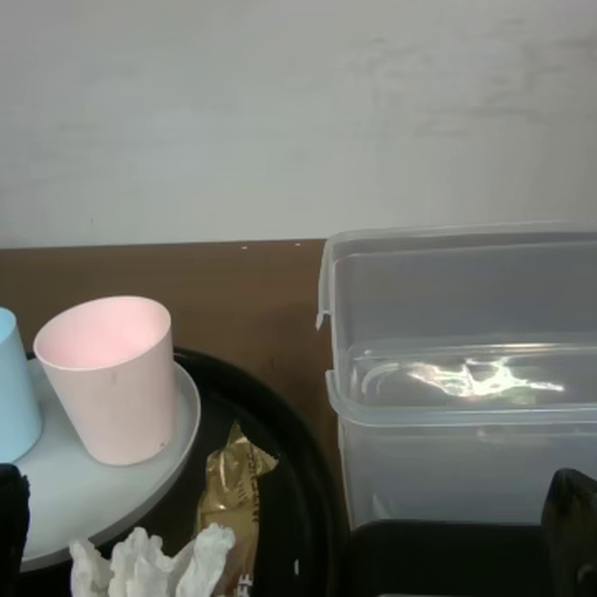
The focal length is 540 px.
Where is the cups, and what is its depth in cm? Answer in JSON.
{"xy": [110, 373], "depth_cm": 28.1}
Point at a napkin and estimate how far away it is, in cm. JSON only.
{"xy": [146, 569], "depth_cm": 21.6}
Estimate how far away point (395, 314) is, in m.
0.395
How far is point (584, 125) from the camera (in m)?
0.538
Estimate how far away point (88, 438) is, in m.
0.321
